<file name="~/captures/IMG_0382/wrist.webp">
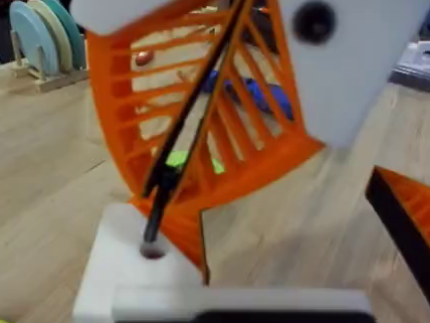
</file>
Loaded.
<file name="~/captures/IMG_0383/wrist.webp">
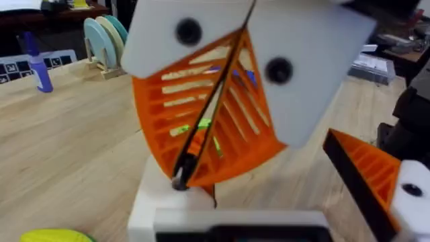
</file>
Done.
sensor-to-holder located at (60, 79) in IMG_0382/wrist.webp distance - 57.6 cm
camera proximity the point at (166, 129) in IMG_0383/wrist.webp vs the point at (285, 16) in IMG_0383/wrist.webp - the point at (285, 16) in IMG_0383/wrist.webp
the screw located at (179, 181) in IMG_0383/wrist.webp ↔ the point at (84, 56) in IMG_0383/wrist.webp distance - 167.9 cm
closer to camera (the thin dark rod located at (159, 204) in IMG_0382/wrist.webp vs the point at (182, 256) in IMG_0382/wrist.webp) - the point at (182, 256) in IMG_0382/wrist.webp
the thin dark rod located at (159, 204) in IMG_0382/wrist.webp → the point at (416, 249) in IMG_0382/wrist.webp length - 11.1 cm
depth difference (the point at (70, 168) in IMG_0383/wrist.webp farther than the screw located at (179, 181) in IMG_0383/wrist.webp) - 19.1 cm
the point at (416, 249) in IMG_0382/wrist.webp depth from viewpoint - 16.0 cm
